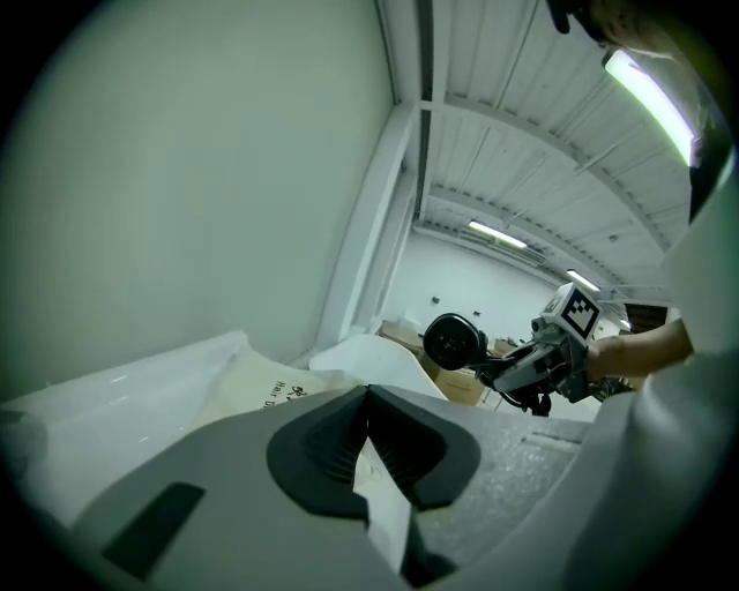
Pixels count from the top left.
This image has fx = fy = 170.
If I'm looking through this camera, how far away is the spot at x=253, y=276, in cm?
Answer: 53.0 centimetres
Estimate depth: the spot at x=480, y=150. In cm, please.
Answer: 151.4 centimetres
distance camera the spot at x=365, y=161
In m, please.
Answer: 1.029 metres
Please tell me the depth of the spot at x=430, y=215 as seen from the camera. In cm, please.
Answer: 372.9 centimetres
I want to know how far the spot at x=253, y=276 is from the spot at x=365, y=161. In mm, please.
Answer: 1072 millimetres
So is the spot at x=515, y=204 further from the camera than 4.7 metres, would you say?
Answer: No
